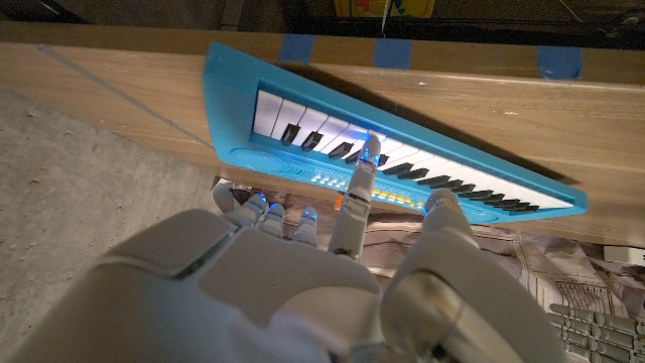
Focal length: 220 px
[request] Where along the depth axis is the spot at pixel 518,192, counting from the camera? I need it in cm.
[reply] About 24.3 centimetres from the camera.
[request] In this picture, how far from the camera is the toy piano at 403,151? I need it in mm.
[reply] Approximately 190 millimetres.
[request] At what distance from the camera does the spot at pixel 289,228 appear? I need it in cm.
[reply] Looks like 88.2 centimetres.
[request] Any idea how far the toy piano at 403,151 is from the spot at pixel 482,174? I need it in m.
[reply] roughly 0.090 metres
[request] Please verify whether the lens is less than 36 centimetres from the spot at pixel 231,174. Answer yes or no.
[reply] No
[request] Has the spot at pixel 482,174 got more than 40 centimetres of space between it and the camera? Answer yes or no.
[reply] No
